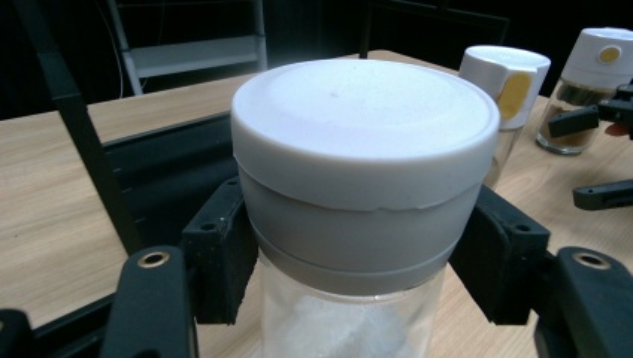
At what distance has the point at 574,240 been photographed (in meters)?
0.265

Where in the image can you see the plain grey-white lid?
(365, 130)

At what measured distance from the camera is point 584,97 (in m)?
0.346

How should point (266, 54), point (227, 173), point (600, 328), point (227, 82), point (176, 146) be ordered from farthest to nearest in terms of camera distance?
1. point (266, 54)
2. point (227, 82)
3. point (176, 146)
4. point (227, 173)
5. point (600, 328)

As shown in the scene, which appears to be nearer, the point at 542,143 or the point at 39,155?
the point at 39,155

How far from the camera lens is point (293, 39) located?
2.122m

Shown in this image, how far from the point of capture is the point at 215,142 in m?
0.353

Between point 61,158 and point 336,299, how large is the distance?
389 mm

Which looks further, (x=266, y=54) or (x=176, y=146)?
(x=266, y=54)

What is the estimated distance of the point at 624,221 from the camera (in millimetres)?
288

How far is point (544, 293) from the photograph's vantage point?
65mm

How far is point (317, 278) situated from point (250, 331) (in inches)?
6.03

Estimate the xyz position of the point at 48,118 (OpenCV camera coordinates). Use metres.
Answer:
(-0.346, -0.078, 0.416)

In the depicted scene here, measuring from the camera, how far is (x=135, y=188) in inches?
11.15

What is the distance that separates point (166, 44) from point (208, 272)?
202.9 centimetres

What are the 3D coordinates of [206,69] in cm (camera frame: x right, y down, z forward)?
(-70.4, -71.0, 209.3)

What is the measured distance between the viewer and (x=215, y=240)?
67mm

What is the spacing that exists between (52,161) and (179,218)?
192mm
